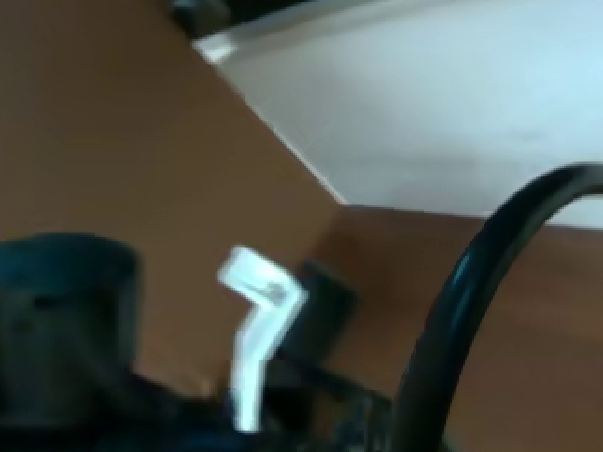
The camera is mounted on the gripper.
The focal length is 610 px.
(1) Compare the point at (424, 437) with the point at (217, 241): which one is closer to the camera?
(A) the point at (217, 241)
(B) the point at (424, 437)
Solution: (B)
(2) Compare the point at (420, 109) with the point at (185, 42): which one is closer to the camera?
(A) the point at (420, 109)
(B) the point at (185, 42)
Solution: (A)
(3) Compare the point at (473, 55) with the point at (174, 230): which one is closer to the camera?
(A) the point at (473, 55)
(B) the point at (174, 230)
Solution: (A)
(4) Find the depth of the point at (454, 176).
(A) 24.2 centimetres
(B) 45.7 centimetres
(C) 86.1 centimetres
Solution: (C)
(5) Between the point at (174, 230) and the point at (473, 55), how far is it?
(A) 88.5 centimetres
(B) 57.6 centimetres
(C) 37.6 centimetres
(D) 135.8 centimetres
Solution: (B)
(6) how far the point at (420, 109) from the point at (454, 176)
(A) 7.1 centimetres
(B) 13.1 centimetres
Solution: (B)
